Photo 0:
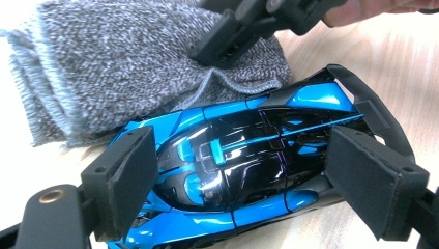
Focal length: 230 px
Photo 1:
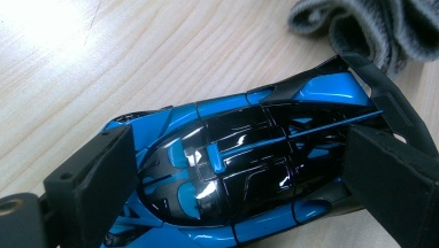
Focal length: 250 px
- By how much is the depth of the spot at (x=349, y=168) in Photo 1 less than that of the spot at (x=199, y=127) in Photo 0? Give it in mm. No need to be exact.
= 26
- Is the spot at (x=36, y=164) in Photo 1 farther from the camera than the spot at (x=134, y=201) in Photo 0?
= Yep
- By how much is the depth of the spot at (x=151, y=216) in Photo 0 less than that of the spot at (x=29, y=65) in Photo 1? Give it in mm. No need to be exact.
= 52
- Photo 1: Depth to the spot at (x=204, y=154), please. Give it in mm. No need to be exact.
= 96
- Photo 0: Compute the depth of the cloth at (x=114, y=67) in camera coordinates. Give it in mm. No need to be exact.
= 110
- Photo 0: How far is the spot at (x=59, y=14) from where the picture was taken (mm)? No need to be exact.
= 101
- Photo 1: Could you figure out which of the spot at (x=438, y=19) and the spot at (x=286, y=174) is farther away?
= spot at (x=438, y=19)
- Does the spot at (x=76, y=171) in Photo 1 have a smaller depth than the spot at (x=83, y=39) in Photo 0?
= Yep
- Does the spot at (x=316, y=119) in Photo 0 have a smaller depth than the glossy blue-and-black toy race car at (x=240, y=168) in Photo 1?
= Nope
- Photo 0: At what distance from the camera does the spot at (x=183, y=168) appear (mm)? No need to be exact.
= 103
